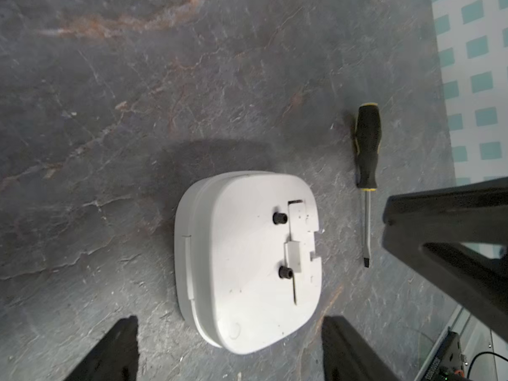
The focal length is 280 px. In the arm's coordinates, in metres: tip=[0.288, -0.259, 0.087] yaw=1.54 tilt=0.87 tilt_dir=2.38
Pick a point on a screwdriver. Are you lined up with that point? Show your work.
Screwdriver: pixel (366, 126)
Where the gripper would land if lowered vertically: (142, 292)
Offset right in the picture ≈ 0.215 m
Offset up in the picture ≈ 0.121 m
Picture right, in the arm's axes = (cos(yaw), sin(yaw)) = (cos(1.54), sin(1.54)) = (0.031, 1.000)
Picture up, in the arm's axes = (-sin(yaw), cos(yaw)) = (-1.000, 0.031)
Move = offset right * picture right + offset up * picture up = 0.215 * (0.031, 1.000) + 0.121 * (-1.000, 0.031) = (-0.114, 0.219) m
New position = tip + move = (0.288, -0.259) + (-0.114, 0.219) = (0.174, -0.040) m
Distance to move = sqrt((-0.114)^2 + 0.219^2) = 0.247 m
Lined up (within 0.02 m)? 0.247 >= 0.02, so no
